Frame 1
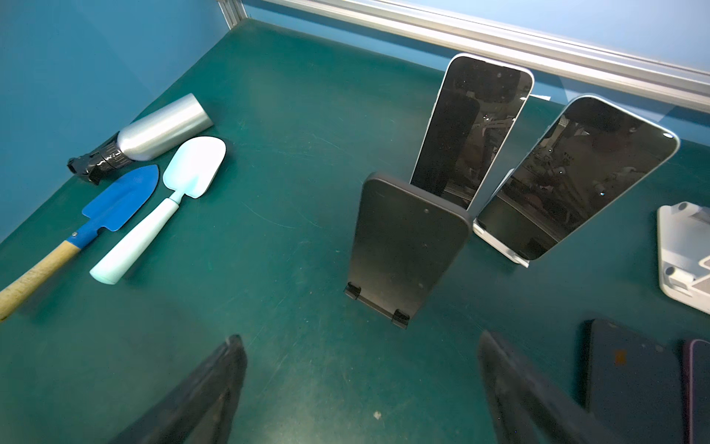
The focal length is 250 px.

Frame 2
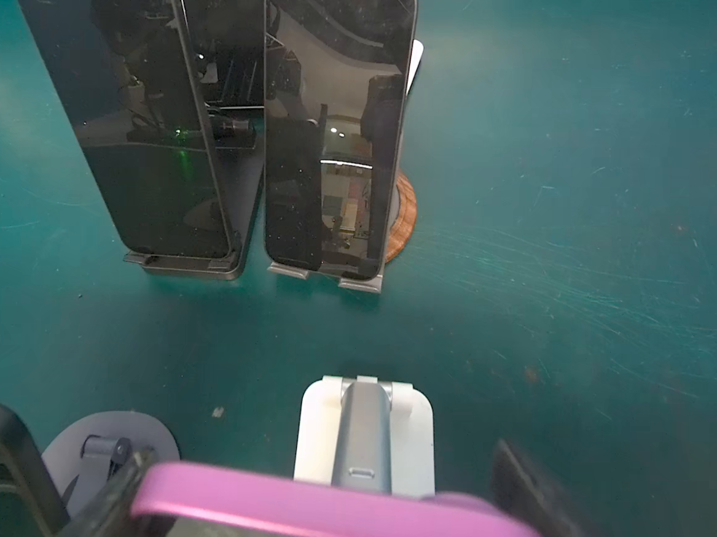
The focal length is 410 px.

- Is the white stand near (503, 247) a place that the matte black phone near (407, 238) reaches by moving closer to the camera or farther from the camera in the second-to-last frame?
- Farther.
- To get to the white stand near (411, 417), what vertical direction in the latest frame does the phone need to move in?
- Down.
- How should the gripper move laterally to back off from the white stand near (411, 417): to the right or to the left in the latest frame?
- Left.
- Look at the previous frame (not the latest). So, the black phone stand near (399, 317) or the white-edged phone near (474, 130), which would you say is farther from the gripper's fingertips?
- The white-edged phone.
